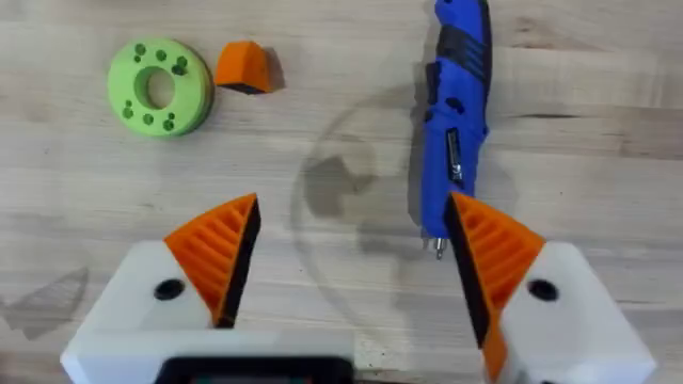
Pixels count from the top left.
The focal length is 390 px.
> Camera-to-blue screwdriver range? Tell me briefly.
31.8cm.
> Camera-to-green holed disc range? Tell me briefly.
34.3cm.
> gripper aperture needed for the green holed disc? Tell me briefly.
roughly 9.2cm
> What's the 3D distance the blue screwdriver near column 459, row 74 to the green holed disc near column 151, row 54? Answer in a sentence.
That's roughly 26.6cm.
